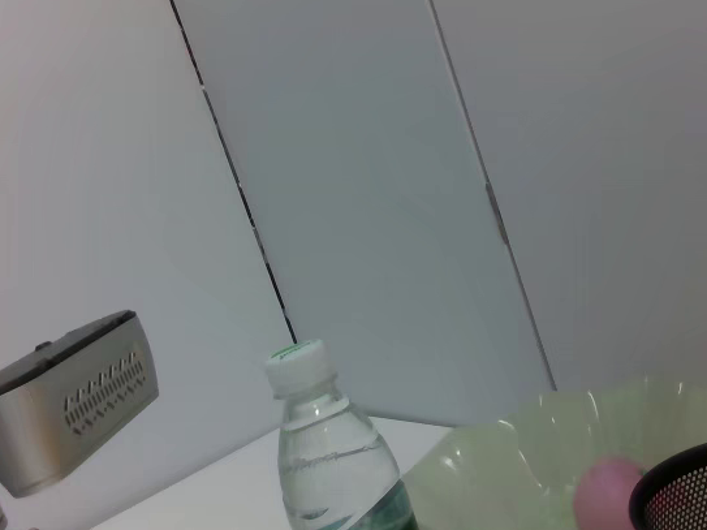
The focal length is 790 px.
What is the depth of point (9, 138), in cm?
79.1
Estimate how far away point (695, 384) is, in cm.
49.4
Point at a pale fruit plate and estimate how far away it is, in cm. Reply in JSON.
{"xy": [491, 491], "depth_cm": 51.2}
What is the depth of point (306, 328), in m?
0.911
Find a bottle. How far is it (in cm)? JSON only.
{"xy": [344, 494], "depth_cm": 37.8}
